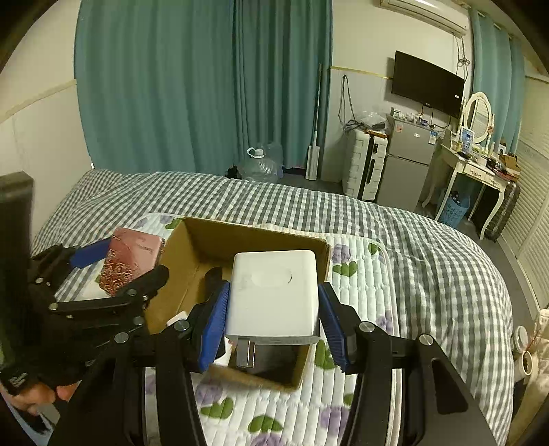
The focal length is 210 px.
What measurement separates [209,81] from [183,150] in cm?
64.4

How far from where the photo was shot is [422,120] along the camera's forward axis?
1.19 meters

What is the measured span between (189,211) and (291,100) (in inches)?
69.06

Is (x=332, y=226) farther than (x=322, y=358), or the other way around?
(x=332, y=226)

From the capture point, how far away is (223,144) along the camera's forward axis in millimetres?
1837

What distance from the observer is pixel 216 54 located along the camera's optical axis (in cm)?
127.8

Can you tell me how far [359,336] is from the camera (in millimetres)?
69

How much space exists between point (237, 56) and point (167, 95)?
1013 mm

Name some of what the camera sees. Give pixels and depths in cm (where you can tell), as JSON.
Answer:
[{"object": "floral quilt", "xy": [363, 274], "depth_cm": 33.1}, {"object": "suitcase", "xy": [363, 164], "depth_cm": 147.3}, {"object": "white plug adapter", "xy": [273, 291], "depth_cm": 10.6}, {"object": "tin", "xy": [132, 257], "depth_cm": 14.9}, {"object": "small fridge", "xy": [405, 164], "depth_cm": 137.9}, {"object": "dressing table", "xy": [476, 172]}]

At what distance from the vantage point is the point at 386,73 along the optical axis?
4.123 ft

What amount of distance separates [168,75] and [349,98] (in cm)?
146.4

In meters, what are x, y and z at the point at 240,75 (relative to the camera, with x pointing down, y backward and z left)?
(-1.492, -1.618, 0.329)

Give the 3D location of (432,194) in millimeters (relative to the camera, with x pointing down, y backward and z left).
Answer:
(-359, -1632, -1553)

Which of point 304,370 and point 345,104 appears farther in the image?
point 345,104

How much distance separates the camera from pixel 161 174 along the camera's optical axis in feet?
1.89

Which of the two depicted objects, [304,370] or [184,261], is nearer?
[304,370]

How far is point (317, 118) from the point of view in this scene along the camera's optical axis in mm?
1783

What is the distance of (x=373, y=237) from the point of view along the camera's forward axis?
393 millimetres
